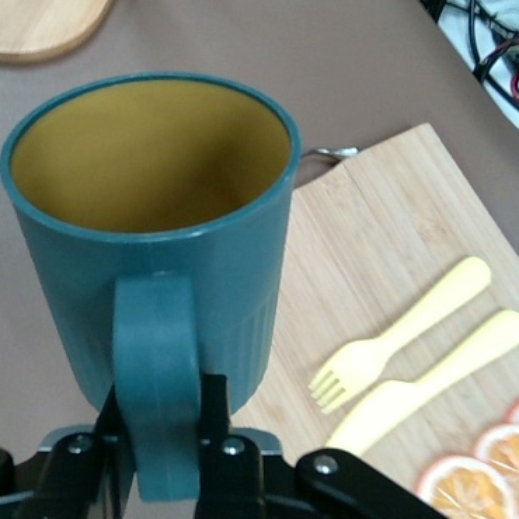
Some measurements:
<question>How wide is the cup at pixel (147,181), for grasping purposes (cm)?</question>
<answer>Maybe 6.7 centimeters.</answer>
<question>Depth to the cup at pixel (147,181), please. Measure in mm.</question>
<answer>The cup at pixel (147,181) sits about 199 millimeters away.</answer>
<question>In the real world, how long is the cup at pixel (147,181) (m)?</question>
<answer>I'd put the cup at pixel (147,181) at 0.115 meters.</answer>
